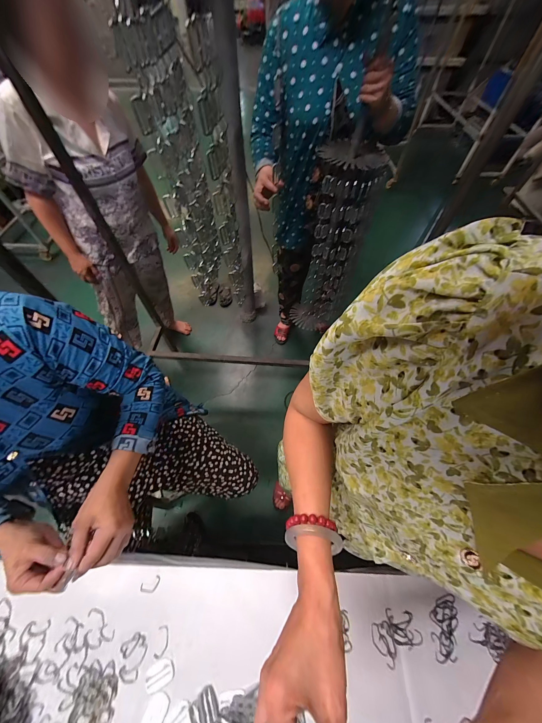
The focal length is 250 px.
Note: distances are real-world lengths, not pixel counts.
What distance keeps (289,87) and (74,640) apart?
1.39 metres

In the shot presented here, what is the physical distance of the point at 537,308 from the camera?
0.13 meters

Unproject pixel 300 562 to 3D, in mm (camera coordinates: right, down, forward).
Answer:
(31, 214, 267)

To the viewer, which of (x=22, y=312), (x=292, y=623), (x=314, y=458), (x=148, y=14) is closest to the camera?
(x=292, y=623)

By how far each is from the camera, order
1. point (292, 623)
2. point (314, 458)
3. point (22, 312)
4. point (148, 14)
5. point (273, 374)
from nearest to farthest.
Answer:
point (292, 623), point (314, 458), point (22, 312), point (148, 14), point (273, 374)

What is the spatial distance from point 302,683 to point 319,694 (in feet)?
0.04

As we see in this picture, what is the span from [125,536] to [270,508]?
0.98 meters

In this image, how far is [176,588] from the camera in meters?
0.47

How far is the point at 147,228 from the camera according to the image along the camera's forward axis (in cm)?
114.4

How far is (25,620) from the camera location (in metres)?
0.45

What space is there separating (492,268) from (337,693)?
12.75 inches

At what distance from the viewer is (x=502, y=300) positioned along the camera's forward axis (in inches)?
5.08

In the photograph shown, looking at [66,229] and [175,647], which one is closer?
[175,647]

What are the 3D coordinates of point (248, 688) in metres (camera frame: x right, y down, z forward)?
(-0.037, 0.535, 0.409)

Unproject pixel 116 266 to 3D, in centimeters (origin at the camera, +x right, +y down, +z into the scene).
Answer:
(-67.9, -41.6, 109.7)

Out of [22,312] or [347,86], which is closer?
[22,312]

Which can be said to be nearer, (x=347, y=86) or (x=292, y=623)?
(x=292, y=623)

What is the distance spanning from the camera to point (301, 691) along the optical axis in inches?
7.77

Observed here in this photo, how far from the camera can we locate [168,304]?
1.64 m

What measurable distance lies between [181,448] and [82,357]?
346 mm

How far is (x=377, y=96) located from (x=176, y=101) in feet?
1.61

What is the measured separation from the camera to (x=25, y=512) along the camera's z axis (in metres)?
0.45

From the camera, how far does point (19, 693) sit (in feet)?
1.34
